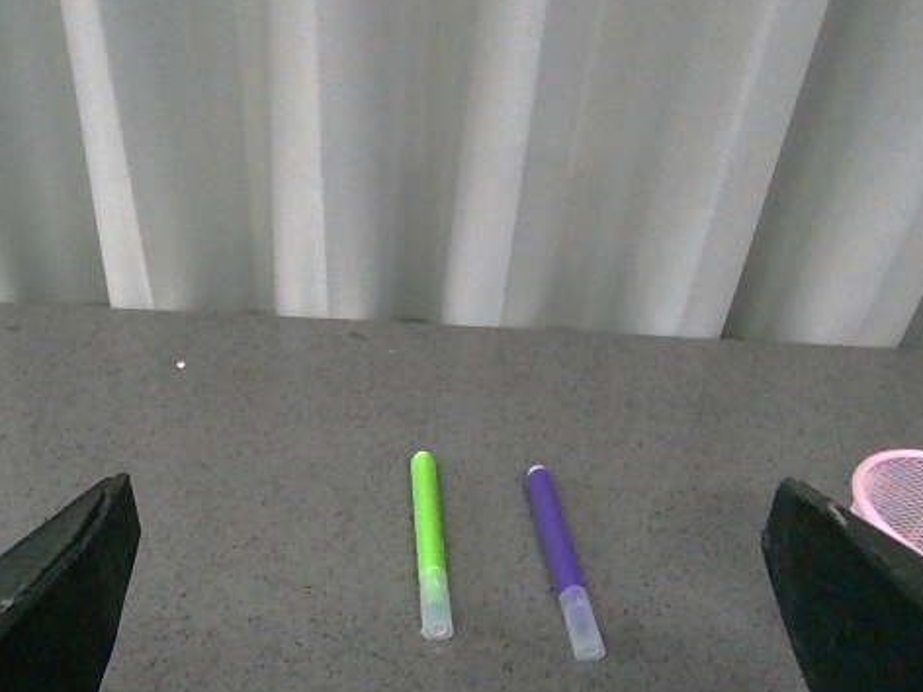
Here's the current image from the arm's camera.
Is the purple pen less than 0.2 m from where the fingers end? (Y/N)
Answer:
N
